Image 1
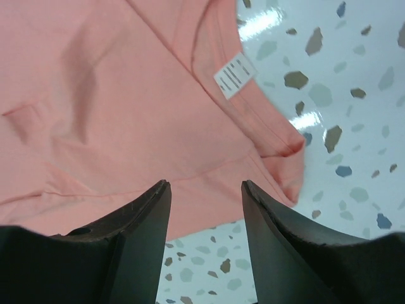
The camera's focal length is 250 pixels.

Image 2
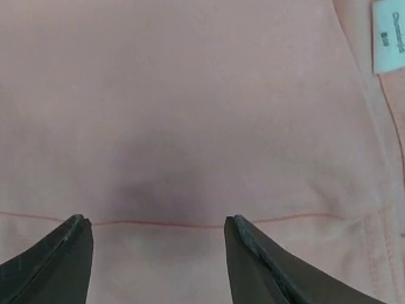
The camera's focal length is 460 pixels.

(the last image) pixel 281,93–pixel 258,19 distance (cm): 2.9
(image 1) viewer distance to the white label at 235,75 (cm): 22.7
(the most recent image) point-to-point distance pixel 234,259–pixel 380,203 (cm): 9.4
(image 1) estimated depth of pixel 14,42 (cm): 23.5
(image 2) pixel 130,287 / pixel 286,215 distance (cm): 7.2
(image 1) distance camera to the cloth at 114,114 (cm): 24.8
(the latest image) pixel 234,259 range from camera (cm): 13.2
